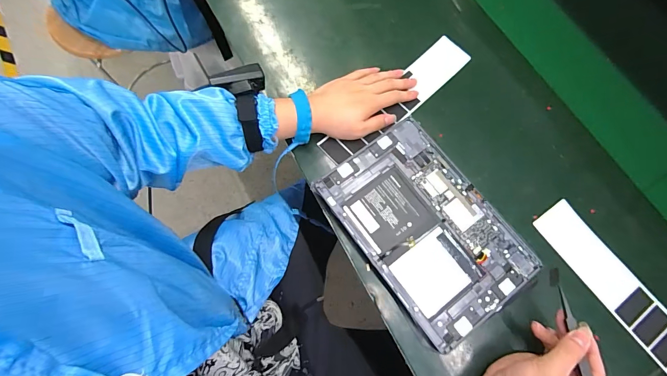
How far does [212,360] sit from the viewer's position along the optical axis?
0.326 m

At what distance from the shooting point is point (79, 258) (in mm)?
236

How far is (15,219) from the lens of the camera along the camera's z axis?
215mm

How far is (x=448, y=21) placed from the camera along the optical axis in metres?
0.525

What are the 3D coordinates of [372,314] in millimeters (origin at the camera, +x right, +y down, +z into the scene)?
(127, 406, 1079)

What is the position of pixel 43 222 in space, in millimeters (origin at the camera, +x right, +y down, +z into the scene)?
(-188, 22, 229)

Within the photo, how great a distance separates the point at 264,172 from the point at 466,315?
959 mm

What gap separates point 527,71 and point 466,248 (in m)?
0.303

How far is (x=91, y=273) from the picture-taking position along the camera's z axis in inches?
9.17

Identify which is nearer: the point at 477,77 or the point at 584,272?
the point at 584,272

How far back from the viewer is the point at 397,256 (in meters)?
0.410

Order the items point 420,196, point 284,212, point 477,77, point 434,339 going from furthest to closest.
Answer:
point 284,212 > point 477,77 > point 420,196 > point 434,339

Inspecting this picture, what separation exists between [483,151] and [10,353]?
1.613 ft

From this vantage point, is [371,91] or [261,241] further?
[261,241]

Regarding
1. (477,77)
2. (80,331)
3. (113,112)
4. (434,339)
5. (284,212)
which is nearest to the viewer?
(80,331)

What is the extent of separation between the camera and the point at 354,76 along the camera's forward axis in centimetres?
48.1

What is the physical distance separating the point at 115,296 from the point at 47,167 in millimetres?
110

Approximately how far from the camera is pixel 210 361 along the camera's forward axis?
0.325m

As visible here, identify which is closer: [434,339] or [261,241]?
[434,339]

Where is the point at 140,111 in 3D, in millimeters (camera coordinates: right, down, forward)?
(-207, -83, 372)

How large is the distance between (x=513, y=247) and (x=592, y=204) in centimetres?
13.7

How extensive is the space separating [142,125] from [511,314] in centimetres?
48.3

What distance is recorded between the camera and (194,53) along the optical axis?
3.337 ft
